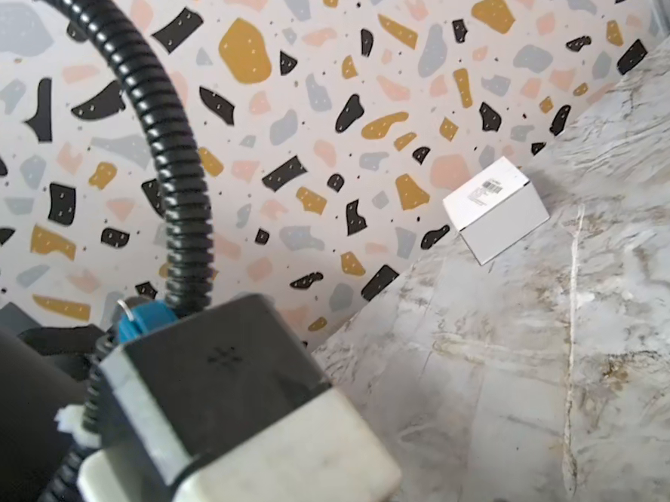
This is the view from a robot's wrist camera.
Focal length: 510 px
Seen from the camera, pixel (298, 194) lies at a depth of 67.3 centimetres.
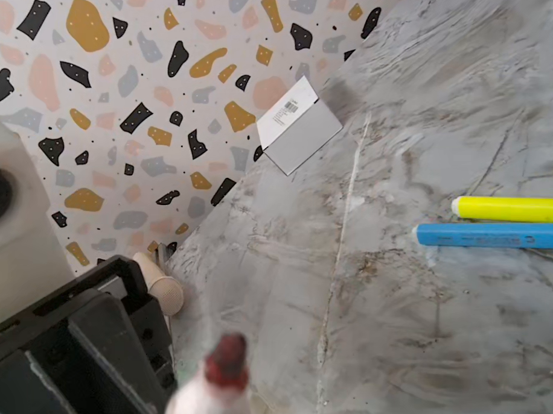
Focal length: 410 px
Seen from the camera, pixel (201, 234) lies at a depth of 63.0 centimetres.
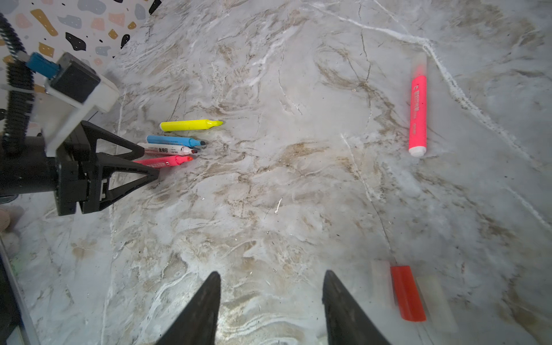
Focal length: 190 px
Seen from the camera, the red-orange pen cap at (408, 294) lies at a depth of 16.1 centimetres.
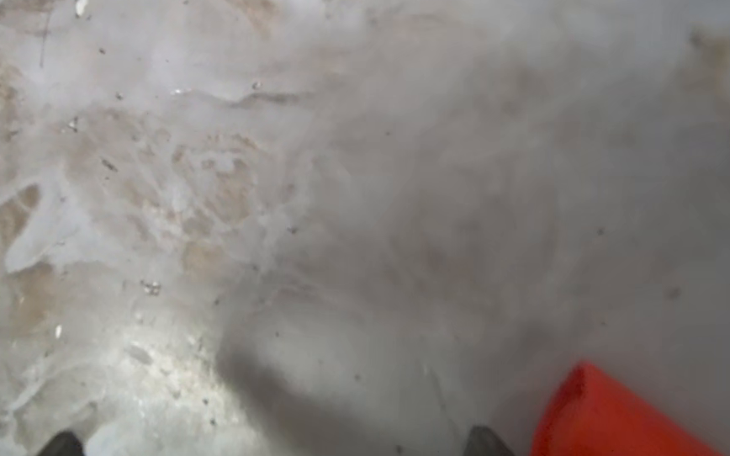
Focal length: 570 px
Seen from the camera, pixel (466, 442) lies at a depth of 10.5 centimetres.
